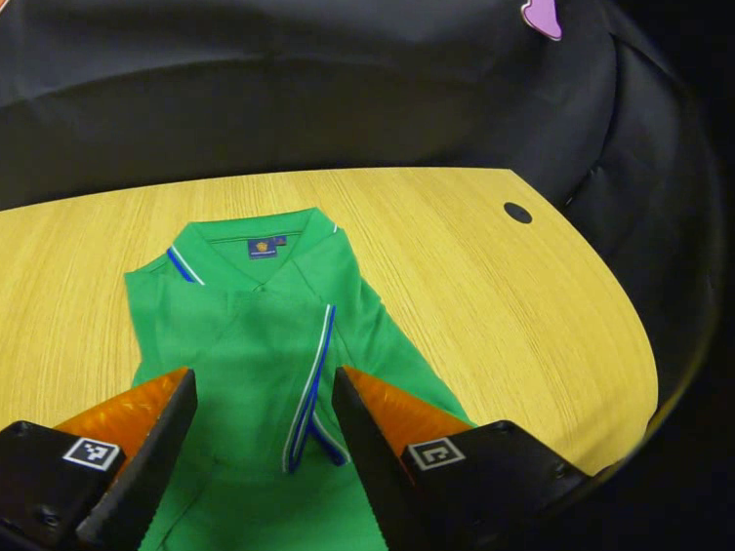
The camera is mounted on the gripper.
the striped sleeve cuff located at [314, 382] to the point at [351, 472] straight line ... 0.081 m
shirt position in the image ... [255, 334]
d(the point at [190, 284], the point at [305, 33]) ... 0.328 m
